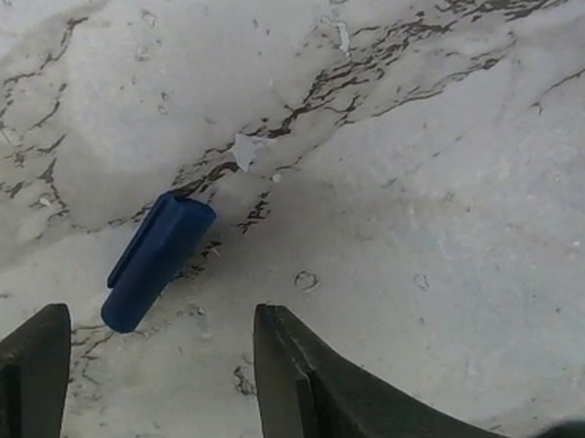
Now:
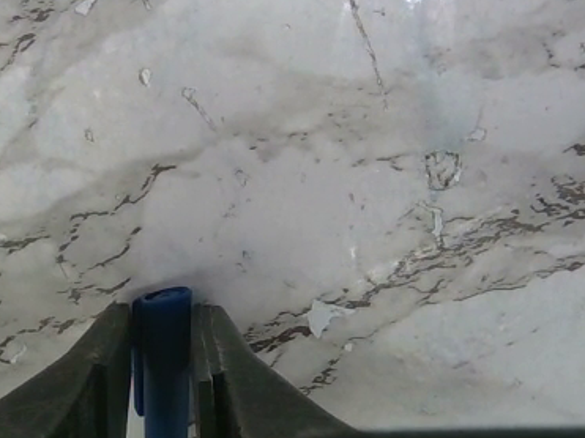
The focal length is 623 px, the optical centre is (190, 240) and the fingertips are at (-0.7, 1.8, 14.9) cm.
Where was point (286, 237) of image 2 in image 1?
[199, 73]
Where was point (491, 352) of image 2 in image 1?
[417, 166]
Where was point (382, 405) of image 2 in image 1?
[319, 234]
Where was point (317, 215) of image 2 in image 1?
[226, 46]
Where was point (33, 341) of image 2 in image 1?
out of view
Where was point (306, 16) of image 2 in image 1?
out of view
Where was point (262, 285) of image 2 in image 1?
[185, 126]
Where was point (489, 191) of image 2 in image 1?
out of view
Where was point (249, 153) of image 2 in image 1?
out of view
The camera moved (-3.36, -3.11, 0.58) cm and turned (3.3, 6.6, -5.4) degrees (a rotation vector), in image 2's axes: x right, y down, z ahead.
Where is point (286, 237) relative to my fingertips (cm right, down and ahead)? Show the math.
In image 1: (199, 73)
Lens distortion: small
With the camera's turn undone = (199, 73) rotated by (-3.3, -6.6, 5.4) degrees = (141, 109)
Shift in x = 141 − 286 = -145 px
Pixels from centre = 141 − 190 = -49 px
Depth = (focal length × move right − pixels from centre × move ahead) ÷ shift = (623 × (-3.36) − (-49) × 0.58) ÷ (-145) = (-2093.28 − (-28.42)) ÷ (-145) = -2064.86 ÷ (-145) = 14.2 cm
Right of the camera = (x − centre x) × depth ÷ focal length = (286 − 190) × 14.2 ÷ 623 = 2.2 cm
Down from the camera = (y − centre y) × depth ÷ focal length = (237 − 240) × 14.2 ÷ 623 = -0.1 cm
From the fingertips = (right, down, depth) − fingertips = (2.2, -0.1, 14.2) − (-0.7, 1.8, 14.9) = (2.9, -1.9, -0.7) cm
Between the fingers? maybe
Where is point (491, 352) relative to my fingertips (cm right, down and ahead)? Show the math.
In image 1: (417, 166)
Lens distortion: small
With the camera's turn undone = (417, 166) rotated by (-3.3, -6.6, 5.4) degrees = (342, 222)
Shift in x = 342 − 491 = -149 px
Pixels from centre = 342 − 190 = 152 px
Depth = (focal length × move right − pixels from centre × move ahead) ÷ shift = (623 × (-3.36) − 152 × 0.58) ÷ (-149) = (-2093.28 − 88.16) ÷ (-149) = -2181.44 ÷ (-149) = 14.6 cm
Right of the camera = (x − centre x) × depth ÷ focal length = (491 − 190) × 14.6 ÷ 623 = 7.1 cm
Down from the camera = (y − centre y) × depth ÷ focal length = (352 − 240) × 14.6 ÷ 623 = 2.6 cm
From the fingertips = (right, down, depth) − fingertips = (7.1, 2.6, 14.6) − (-0.7, 1.8, 14.9) = (7.8, 0.8, -0.3) cm
Between the fingers? no
